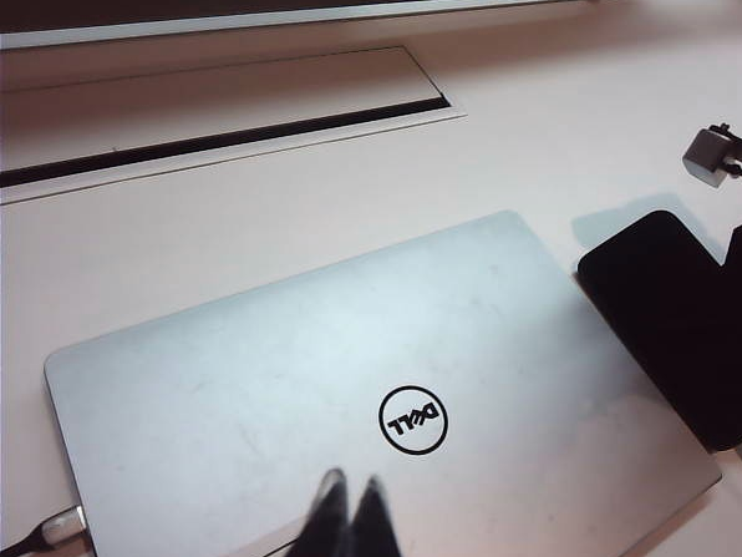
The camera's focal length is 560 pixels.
forward gap from the fingertips along the approach axis to the phone at (691,330): 10in
the phone at (691,330) left-right relation to gripper: right
